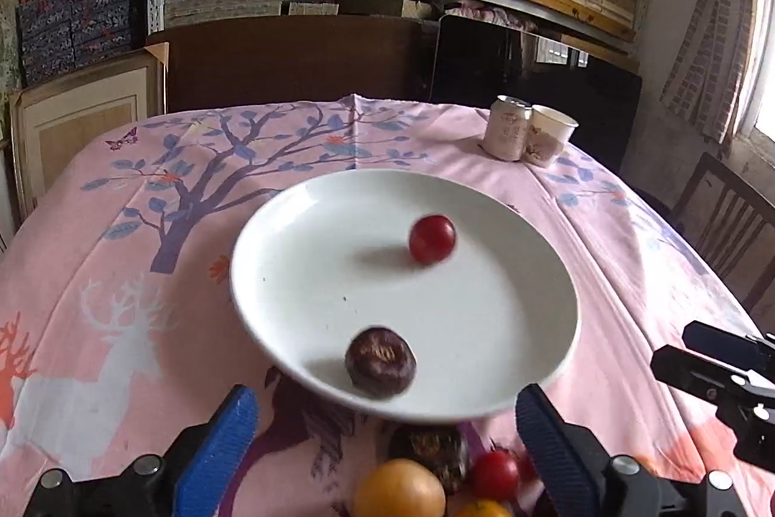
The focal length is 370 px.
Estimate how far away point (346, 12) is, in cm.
100.4
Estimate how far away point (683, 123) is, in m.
1.03
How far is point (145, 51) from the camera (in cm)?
77.2
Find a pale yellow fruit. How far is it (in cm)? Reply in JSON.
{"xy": [399, 503], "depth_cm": 14.2}
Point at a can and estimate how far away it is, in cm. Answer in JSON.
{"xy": [506, 130], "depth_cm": 48.1}
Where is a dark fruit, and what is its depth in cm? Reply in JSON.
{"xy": [379, 359], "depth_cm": 20.5}
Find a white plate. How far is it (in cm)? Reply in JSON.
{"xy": [322, 266], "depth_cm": 28.3}
